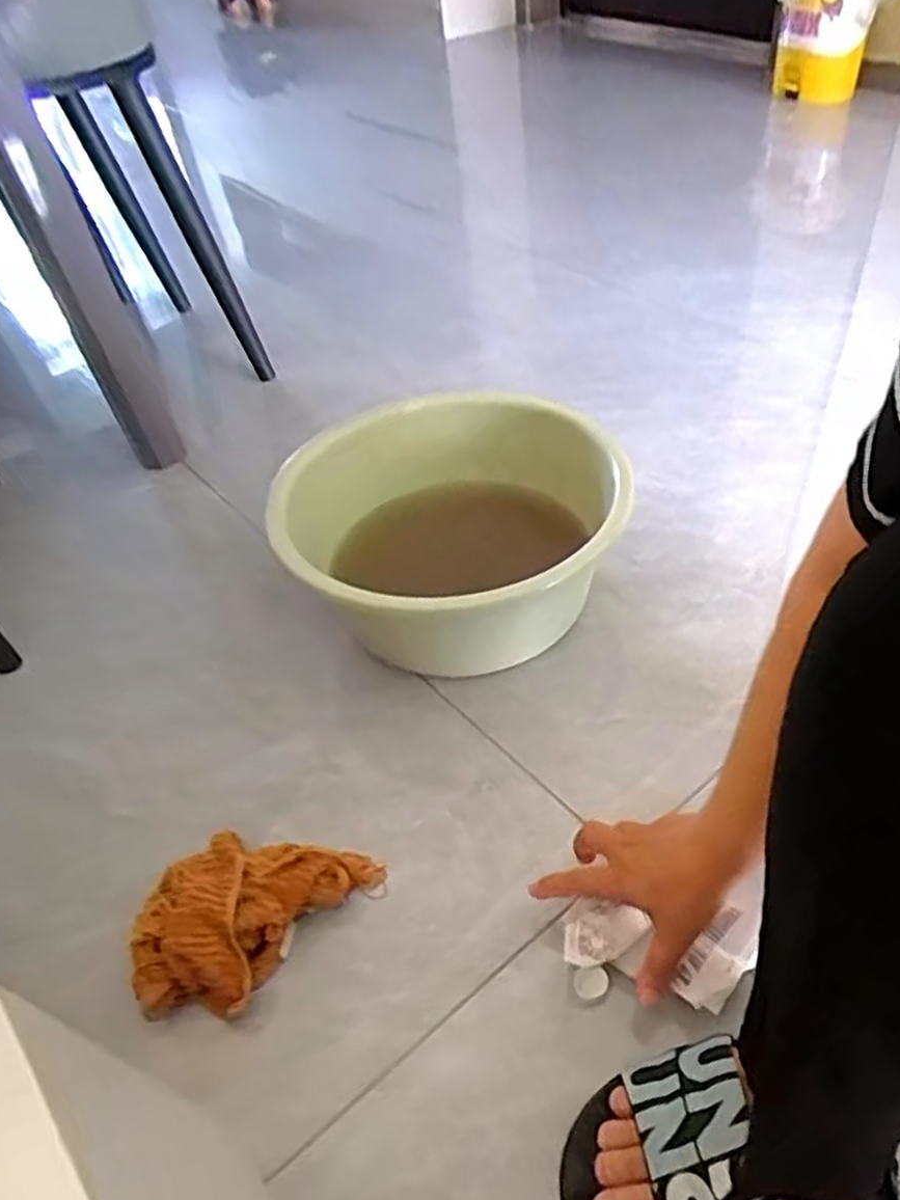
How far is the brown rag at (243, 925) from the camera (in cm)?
61.4
